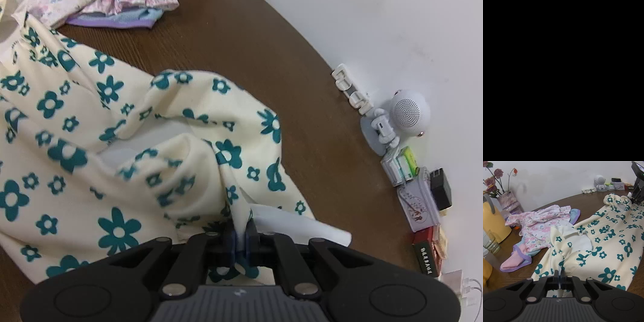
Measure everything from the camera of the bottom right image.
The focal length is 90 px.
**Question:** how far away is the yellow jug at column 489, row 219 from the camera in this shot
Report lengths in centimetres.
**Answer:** 35.4 cm.

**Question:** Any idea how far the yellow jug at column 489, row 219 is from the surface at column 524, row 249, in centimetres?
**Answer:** 31.6 cm.

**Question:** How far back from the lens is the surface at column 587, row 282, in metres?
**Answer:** 0.087 m.

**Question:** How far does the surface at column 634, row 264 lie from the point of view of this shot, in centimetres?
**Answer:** 13.2 cm.

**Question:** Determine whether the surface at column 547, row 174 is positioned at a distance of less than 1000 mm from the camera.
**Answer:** Yes.

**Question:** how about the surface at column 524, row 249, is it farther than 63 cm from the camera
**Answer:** No.

